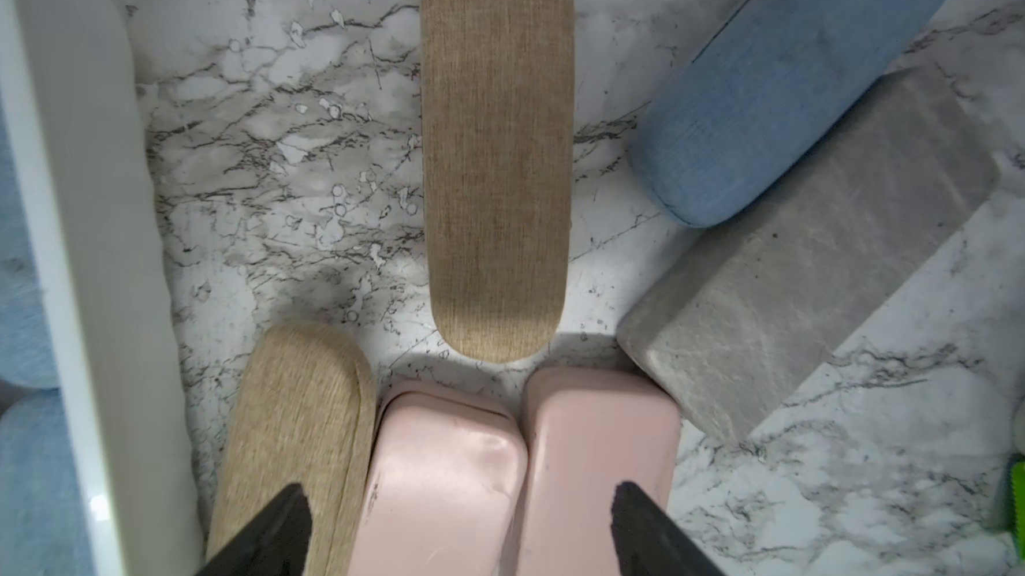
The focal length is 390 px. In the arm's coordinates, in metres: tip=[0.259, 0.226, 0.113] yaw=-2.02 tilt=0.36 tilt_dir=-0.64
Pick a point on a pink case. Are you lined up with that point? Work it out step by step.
Pink case: pixel (600, 420)
Where the gripper would land: (451, 376)
Gap right in the image ≈ 0.066 m
Gap up in the image ≈ -0.011 m
Image right, in the arm's axes = (cos(yaw), sin(yaw)) = (cos(-2.02), sin(-2.02)) = (-0.434, -0.901)
Image up, in the arm's axes = (-sin(yaw), cos(yaw)) = (0.901, -0.434)
Move = gap right · image right + gap up · image up = 0.066 · (-0.434, -0.901) + (-0.011) · (0.901, -0.434) = (-0.039, -0.055) m
New position = tip + move = (0.259, 0.226) + (-0.039, -0.055) = (0.220, 0.171) m
Length of the move = √((-0.039)² + (-0.055)²) = 0.067 m
Lined up (within 0.02 m)? 0.067 ≥ 0.02, so no
